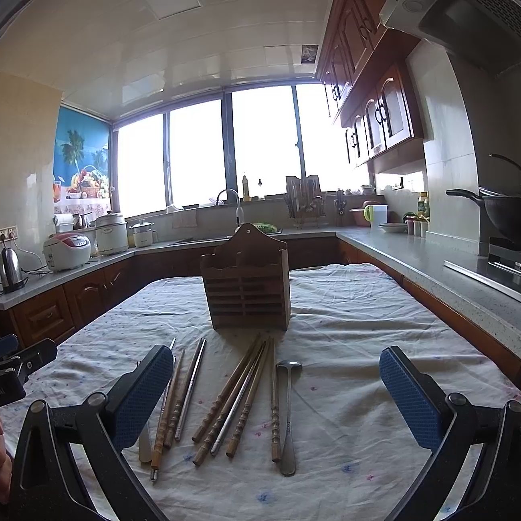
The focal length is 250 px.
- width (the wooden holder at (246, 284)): 14.9cm
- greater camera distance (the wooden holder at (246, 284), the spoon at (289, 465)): the wooden holder
